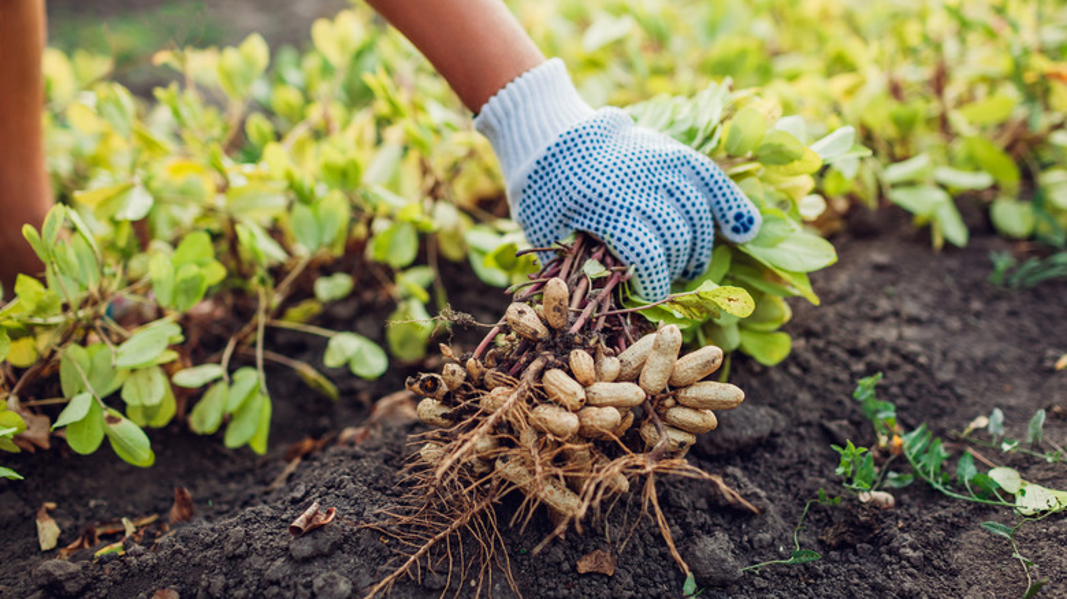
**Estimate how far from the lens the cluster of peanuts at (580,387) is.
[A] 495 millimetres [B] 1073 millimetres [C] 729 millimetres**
A

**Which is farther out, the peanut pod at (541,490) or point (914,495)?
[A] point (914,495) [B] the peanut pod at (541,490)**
A

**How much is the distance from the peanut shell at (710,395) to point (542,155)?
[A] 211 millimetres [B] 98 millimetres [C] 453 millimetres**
A

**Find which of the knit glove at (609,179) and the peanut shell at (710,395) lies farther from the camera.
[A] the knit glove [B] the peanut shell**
A

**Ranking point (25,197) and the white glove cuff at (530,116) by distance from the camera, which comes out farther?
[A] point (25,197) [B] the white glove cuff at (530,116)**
A

